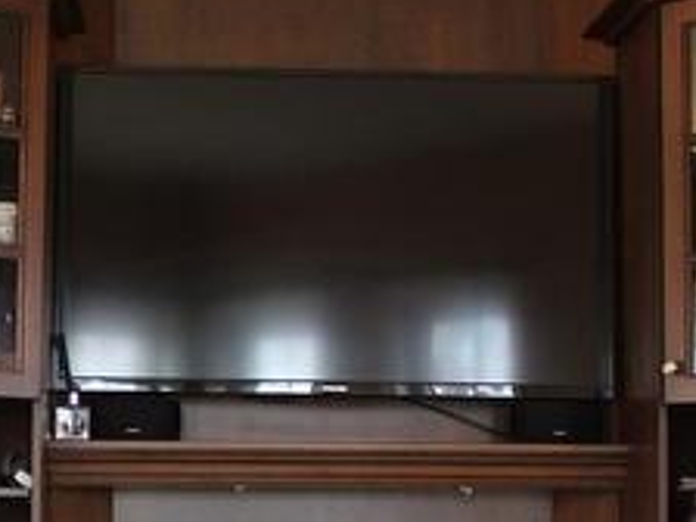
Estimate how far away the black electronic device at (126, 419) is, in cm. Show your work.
Endpoints: (89, 416), (181, 416)
True size ≈ 19.7 cm
Apparent size = 181 − 89 = 92 px
Focal length ≈ 1840 px
Distance = focal length × true size / apparent size = 1840 × 19.7 / 92 = 394.0 cm
